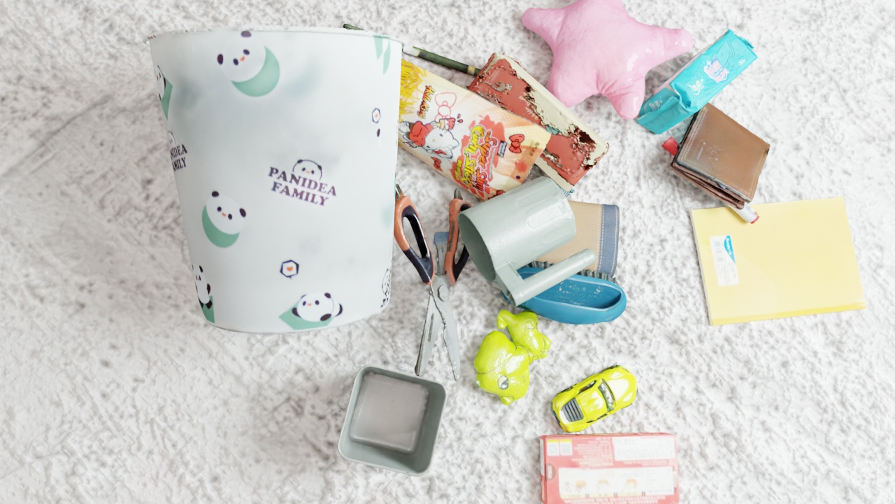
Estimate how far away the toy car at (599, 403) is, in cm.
72.4
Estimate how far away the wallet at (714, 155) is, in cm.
78.0
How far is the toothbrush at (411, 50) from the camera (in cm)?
78.1
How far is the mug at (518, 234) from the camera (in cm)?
68.3
